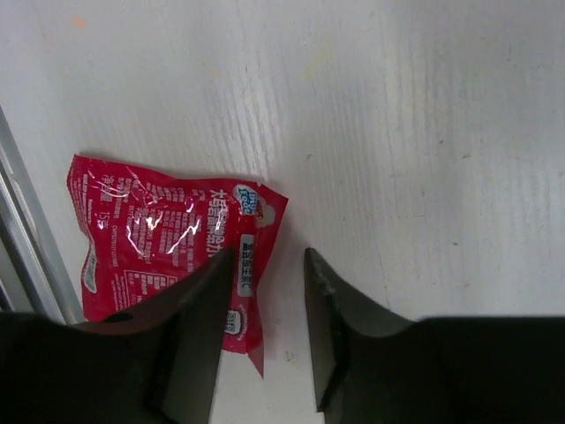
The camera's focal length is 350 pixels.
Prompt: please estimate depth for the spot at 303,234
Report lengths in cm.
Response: 14.7 centimetres

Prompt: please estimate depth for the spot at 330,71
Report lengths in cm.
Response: 12.6 centimetres

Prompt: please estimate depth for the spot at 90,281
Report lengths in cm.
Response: 16.1 centimetres

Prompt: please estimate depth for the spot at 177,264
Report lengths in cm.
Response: 14.7 centimetres

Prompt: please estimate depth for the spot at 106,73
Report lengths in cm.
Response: 14.1 centimetres

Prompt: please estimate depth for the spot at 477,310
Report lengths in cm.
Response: 14.3 centimetres

